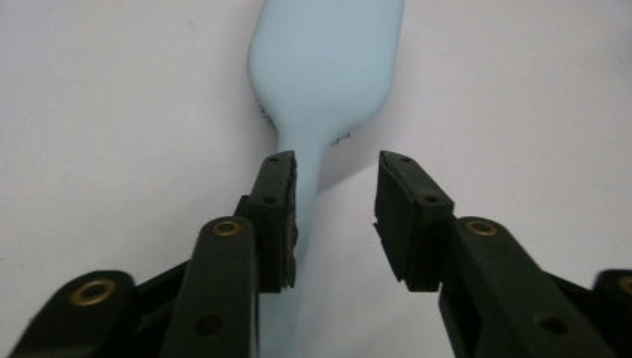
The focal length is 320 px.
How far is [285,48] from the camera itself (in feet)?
0.49

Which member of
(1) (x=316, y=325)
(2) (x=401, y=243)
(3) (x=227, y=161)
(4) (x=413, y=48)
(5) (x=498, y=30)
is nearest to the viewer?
(2) (x=401, y=243)

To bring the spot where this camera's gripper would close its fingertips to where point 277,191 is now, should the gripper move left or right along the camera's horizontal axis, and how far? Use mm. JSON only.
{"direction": "left", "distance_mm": 20}

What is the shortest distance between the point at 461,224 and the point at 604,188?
0.19m

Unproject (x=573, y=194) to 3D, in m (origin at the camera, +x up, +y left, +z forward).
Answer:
(-0.009, -0.155, 0.193)

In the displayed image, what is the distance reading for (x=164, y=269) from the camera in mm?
143

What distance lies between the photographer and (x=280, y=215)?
0.258 feet

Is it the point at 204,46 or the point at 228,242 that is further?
the point at 204,46

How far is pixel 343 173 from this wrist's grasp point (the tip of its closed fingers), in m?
0.06

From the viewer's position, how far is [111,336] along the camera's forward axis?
51 millimetres

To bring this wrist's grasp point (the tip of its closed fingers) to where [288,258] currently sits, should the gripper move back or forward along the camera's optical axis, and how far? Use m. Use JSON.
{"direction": "back", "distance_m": 0.026}

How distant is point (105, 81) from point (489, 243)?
7.61 inches

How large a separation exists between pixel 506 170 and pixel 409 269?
0.467 feet

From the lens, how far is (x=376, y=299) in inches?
5.99

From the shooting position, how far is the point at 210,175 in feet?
0.53

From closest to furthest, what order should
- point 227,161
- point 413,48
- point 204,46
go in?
point 227,161 → point 204,46 → point 413,48

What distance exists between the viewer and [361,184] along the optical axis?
173mm

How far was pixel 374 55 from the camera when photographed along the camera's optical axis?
159 millimetres

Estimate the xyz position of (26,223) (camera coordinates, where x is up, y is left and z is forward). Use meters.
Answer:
(-0.019, 0.127, 0.141)

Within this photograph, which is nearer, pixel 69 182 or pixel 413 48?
pixel 69 182

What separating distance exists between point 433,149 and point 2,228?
0.697 ft

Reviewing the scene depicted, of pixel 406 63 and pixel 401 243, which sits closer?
pixel 401 243

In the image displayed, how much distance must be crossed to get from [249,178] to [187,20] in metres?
0.11

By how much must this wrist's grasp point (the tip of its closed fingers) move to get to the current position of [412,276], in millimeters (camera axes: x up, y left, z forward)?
(-23, -15, -28)

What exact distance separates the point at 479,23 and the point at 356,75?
0.475 feet

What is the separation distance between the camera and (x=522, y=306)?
0.05 meters

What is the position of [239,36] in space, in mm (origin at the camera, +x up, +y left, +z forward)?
(87, 47, 197)
